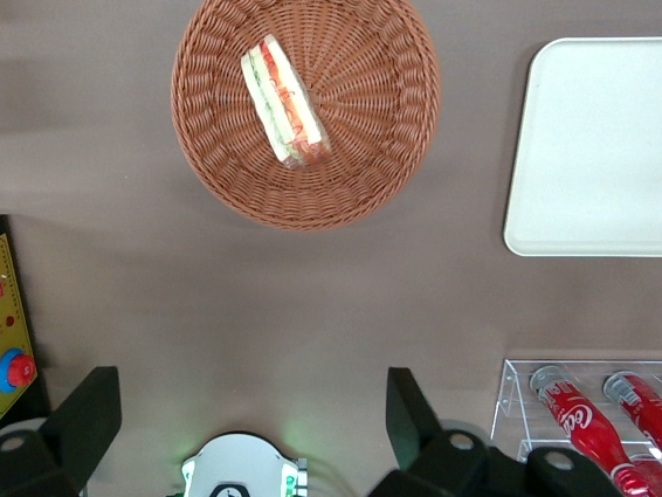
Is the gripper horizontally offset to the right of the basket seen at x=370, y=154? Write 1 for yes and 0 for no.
0
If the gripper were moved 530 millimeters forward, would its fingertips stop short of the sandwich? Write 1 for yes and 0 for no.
0
